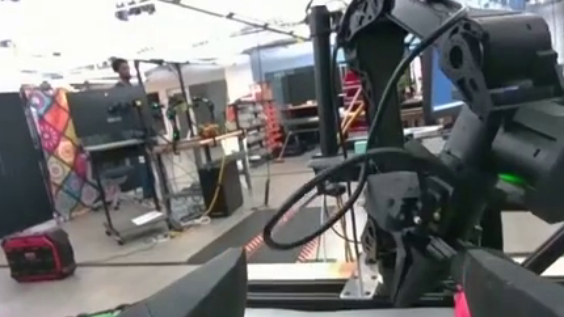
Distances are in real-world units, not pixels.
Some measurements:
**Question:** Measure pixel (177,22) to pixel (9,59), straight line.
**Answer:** 1.821 metres.

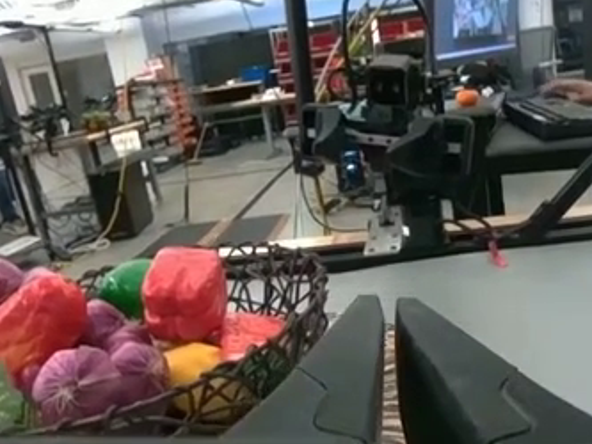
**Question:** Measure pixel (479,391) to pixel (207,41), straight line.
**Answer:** 4.779 metres.

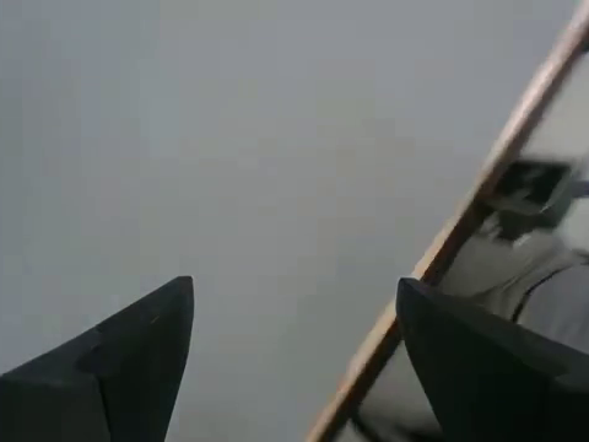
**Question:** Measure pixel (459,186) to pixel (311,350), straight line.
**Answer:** 0.160 metres.

